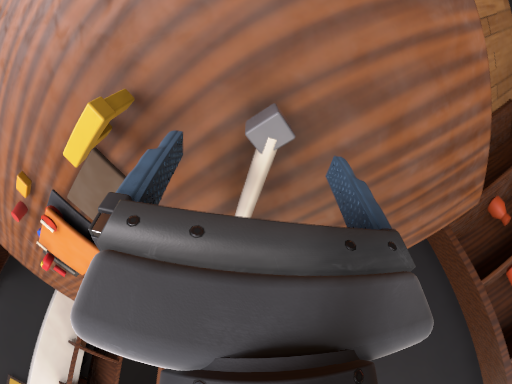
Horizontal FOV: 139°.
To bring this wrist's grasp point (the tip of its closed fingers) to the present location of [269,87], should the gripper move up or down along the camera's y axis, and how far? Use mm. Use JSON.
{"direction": "up", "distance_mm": 58}

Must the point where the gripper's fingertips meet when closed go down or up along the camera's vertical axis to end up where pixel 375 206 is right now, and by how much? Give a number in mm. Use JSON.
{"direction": "down", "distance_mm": 36}

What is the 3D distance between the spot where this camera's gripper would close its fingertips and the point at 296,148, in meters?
0.059

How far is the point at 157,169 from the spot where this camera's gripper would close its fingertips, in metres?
0.075

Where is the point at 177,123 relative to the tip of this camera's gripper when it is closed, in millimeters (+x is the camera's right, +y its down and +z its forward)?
(-73, -34, 26)

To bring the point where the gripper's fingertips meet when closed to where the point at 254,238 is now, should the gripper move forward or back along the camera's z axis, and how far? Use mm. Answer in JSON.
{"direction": "back", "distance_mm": 88}

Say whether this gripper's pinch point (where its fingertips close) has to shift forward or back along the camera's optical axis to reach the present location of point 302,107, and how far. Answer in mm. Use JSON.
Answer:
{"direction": "forward", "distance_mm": 19}

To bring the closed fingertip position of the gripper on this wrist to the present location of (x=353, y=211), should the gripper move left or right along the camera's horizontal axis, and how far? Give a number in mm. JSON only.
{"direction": "right", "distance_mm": 55}

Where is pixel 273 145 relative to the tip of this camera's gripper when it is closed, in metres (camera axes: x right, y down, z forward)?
(0.011, -0.007, 0.004)

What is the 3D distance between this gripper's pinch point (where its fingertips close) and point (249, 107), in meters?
0.049

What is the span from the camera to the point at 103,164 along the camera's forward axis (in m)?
0.190

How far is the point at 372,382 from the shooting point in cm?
2.9

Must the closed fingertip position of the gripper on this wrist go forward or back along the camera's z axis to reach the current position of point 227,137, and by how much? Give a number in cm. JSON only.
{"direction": "forward", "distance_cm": 3.7}

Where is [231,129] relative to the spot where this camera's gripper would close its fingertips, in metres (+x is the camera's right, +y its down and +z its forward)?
(-0.024, -0.028, 0.032)

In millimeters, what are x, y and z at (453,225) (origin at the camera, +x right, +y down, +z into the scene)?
(1109, 188, 811)

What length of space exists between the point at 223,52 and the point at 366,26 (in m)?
0.121

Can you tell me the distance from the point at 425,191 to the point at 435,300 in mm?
1832

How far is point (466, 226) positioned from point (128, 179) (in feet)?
5.162

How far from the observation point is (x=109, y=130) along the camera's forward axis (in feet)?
0.522

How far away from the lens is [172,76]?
0.148m
